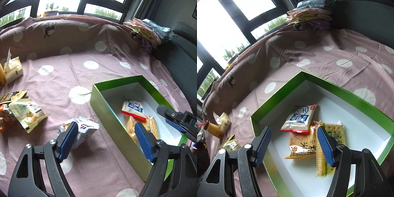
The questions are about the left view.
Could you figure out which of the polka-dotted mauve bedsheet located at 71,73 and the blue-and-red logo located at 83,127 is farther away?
polka-dotted mauve bedsheet
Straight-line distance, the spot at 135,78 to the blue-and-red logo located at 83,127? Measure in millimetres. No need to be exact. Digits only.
234
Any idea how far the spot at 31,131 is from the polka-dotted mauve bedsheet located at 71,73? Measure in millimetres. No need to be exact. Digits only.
245
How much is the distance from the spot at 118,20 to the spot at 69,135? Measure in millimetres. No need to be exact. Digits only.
1591
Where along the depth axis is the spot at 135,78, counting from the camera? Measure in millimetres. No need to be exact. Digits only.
296
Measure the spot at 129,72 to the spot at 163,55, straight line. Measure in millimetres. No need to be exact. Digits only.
490
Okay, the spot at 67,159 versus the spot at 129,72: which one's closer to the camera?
spot at 67,159
